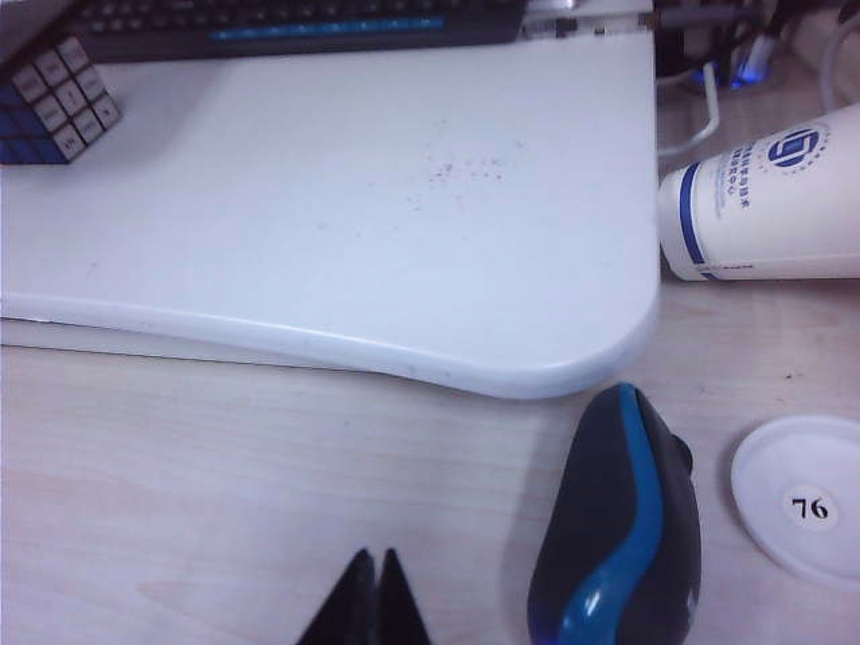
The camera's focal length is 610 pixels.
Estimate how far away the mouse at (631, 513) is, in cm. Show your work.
Actual span ≈ 4.3 cm
Edge pixels: (552, 513), (698, 513)
Apparent span = 698 − 552 = 146 px
Distance = focal length × actual span ÷ apparent span = 610 × 4.3 ÷ 146 = 18.0 cm
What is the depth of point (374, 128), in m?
0.35
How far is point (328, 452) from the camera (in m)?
0.27
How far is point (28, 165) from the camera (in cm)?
38.9
